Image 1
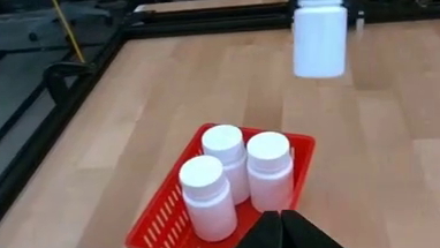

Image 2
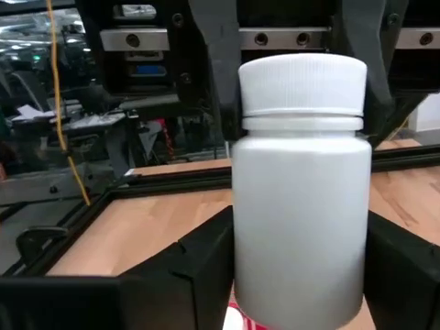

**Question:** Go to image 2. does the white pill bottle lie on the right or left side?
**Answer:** Right

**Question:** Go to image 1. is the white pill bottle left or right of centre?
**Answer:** Right

